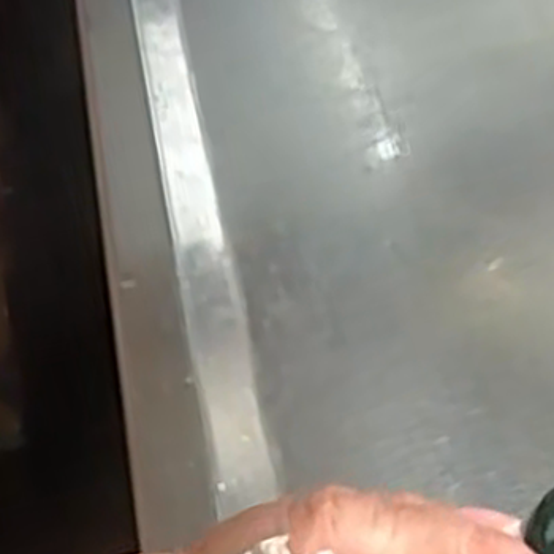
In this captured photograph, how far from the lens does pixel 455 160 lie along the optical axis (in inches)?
33.98

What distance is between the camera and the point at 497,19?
30.34 inches

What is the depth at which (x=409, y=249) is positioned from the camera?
909 millimetres

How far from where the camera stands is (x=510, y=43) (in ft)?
2.574

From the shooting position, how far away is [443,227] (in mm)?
894

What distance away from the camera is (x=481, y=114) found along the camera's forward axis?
83.4 centimetres

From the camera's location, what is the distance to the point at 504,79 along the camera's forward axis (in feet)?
2.652

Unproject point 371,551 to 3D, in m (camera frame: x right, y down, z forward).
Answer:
(0.014, 0.040, 0.176)

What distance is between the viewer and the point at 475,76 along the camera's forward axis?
81.0 centimetres

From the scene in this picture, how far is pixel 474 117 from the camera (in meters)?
0.839
